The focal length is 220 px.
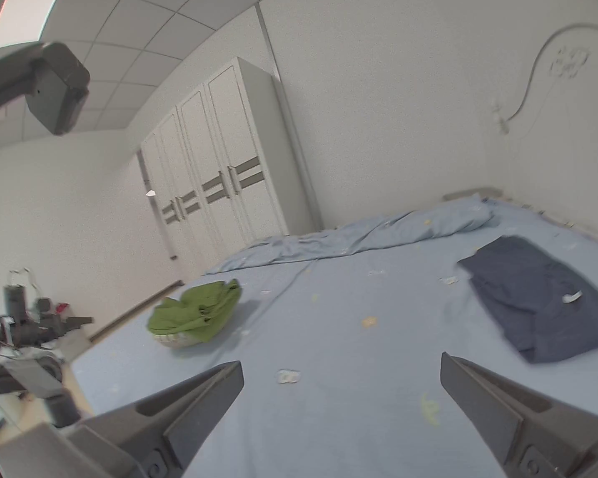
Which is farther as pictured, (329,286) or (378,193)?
(378,193)

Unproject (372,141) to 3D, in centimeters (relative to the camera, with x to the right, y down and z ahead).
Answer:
(59.4, -83.2, 166.3)

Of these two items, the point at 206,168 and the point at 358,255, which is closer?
the point at 358,255

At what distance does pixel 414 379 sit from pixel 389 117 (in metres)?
1.86

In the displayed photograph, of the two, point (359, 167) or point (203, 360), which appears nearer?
point (203, 360)

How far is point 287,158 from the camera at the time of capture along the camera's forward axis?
1870 mm

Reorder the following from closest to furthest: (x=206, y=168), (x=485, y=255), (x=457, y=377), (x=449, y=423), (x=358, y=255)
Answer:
(x=457, y=377) → (x=449, y=423) → (x=485, y=255) → (x=358, y=255) → (x=206, y=168)

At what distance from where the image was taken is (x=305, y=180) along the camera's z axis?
2.03 meters

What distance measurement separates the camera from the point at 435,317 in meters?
0.35

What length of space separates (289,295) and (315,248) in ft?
1.24

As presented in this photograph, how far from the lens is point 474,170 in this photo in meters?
1.35

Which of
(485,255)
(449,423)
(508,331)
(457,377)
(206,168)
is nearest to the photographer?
(457,377)

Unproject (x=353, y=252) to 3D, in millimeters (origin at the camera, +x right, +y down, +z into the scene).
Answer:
(226, 54, 873)

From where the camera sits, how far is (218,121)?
1.66m

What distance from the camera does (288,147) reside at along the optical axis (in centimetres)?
192.3

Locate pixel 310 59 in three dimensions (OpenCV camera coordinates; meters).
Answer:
(0.045, -1.627, 1.649)

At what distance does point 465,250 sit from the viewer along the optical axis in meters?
0.55

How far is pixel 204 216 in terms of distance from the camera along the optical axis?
203.7 centimetres

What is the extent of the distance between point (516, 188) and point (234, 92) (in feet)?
6.59

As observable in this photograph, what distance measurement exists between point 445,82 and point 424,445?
6.892 feet

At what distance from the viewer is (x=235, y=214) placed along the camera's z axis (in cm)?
185.6

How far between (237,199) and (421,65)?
6.114 ft

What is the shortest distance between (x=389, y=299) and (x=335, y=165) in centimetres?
161.3
